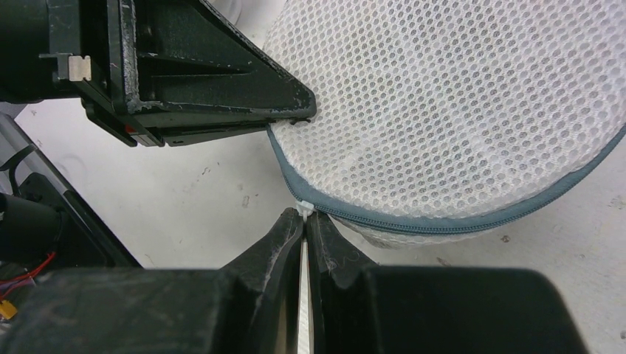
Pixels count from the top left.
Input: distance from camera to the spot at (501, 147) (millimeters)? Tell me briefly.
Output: That's 126 mm.
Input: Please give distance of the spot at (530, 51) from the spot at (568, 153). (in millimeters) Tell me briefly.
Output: Approximately 45 mm.
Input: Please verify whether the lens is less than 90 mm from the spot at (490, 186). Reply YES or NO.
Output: NO
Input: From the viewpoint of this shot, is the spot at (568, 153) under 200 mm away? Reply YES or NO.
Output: YES
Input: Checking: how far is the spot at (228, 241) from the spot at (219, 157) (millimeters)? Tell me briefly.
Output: Just about 89 mm.
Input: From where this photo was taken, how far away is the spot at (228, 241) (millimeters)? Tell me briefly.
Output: Approximately 287 mm.
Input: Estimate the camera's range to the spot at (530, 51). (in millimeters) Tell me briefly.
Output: It's 129 mm away.
